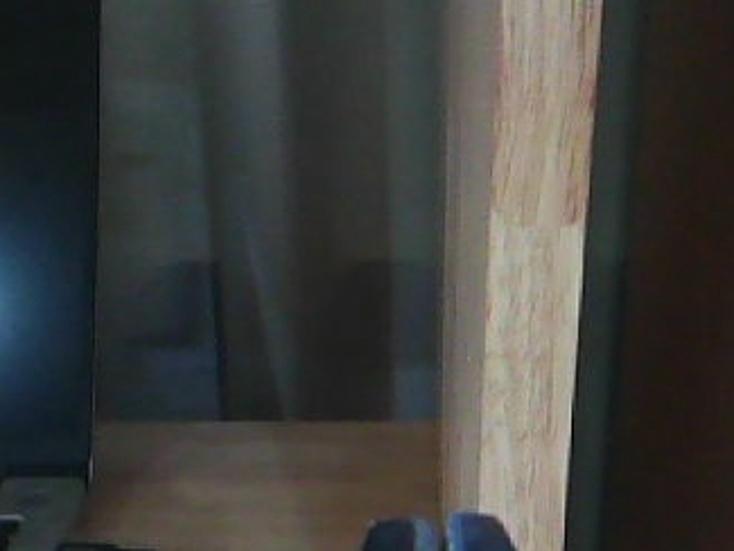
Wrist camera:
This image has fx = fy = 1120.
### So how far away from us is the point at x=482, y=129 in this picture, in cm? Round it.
It's roughly 24 cm from the lens.

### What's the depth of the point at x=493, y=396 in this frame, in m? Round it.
0.23 m.

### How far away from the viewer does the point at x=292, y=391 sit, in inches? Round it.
Close to 26 in.

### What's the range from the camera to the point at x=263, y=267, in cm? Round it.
Maybe 63 cm.

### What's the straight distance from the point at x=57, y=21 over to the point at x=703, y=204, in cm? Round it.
About 31 cm apart.

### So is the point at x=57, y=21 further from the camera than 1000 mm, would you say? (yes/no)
No

